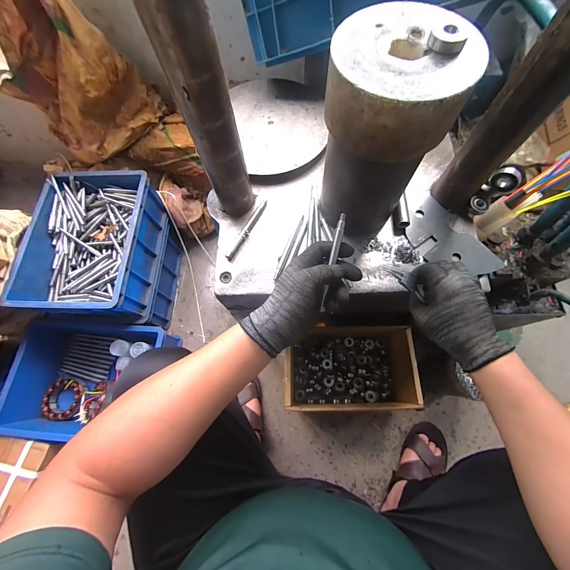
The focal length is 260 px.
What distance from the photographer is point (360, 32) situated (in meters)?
0.268

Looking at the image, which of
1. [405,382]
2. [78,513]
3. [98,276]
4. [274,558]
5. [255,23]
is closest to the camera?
[78,513]

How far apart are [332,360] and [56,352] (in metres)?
0.845

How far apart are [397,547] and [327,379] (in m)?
0.445

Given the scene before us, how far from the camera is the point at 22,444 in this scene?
68.4 centimetres

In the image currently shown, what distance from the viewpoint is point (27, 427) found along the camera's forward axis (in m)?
0.743

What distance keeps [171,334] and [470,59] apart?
3.030 feet

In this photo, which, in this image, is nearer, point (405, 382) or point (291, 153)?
point (291, 153)

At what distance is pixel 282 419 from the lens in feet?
2.592

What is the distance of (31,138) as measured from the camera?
1.051m

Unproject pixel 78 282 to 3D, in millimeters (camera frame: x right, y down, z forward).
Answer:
(-597, -6, 764)

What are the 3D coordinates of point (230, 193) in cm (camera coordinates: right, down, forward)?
(-9.3, -15.4, 44.7)

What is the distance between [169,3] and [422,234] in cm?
44.2

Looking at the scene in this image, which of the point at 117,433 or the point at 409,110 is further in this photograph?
the point at 117,433

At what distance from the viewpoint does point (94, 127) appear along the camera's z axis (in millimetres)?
773

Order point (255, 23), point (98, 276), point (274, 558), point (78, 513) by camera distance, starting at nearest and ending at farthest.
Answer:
point (78, 513), point (274, 558), point (255, 23), point (98, 276)

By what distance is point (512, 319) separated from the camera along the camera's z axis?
621mm

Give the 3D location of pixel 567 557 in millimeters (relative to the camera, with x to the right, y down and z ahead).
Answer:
(267, 258, 250)

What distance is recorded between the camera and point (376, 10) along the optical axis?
0.917 feet

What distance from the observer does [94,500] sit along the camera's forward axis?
24.8cm

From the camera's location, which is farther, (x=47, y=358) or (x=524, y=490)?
(x=47, y=358)

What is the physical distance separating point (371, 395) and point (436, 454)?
0.754 feet

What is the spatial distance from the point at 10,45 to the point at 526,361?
1.581m
